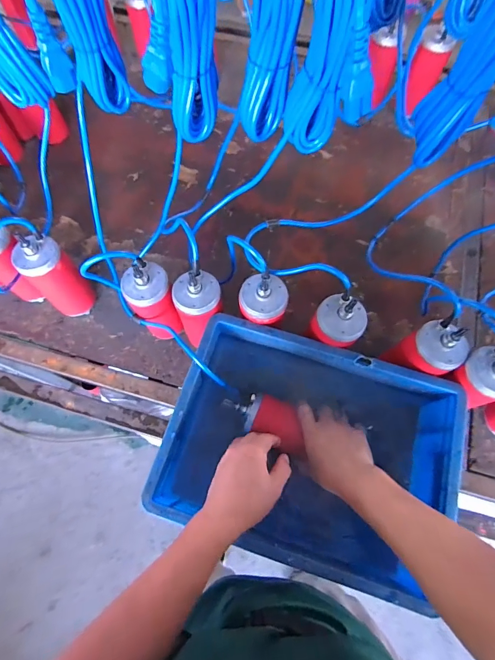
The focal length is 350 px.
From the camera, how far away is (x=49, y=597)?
46.77 inches

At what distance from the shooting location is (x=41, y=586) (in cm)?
119.7

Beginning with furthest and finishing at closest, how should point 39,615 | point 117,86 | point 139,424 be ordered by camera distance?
1. point 39,615
2. point 139,424
3. point 117,86

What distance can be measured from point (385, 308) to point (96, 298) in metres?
0.592

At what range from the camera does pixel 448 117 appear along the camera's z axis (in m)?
0.386

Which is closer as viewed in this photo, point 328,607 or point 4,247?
point 328,607

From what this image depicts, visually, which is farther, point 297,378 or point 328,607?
point 297,378

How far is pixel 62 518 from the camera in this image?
1.265 m

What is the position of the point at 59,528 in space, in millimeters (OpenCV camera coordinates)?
(-665, 701, 1251)

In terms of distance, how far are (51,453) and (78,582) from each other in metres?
0.453

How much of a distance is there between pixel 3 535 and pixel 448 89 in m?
1.721

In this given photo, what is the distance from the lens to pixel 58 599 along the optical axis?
1189 mm

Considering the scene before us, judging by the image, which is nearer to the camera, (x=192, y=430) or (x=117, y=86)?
(x=117, y=86)

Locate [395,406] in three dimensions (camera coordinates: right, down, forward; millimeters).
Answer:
(243, 126, 581)

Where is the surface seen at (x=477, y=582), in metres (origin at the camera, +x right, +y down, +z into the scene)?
(0.212, 0.233, 0.325)

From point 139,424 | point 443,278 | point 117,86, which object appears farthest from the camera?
point 443,278

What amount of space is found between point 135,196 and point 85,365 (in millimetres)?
412

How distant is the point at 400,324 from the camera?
26.73 inches

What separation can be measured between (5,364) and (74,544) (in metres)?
0.904

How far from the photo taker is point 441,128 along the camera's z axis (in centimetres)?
39.8

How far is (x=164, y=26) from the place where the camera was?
27.0cm

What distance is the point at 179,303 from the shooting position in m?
0.536

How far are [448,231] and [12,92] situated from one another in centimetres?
82.9
